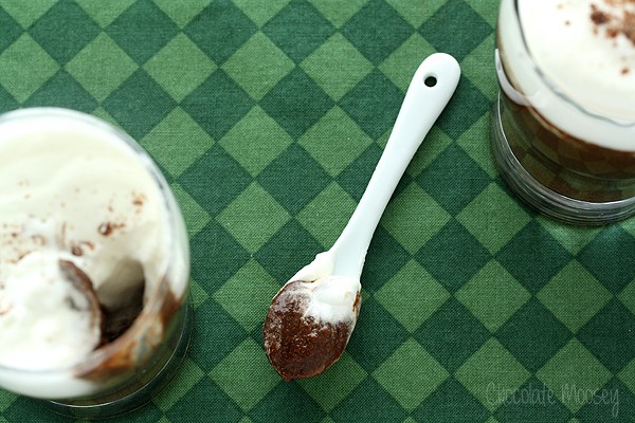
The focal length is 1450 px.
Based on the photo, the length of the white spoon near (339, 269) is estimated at 127 millimetres.
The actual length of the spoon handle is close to 88 millimetres.
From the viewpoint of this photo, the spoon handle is 523 millimetres away.
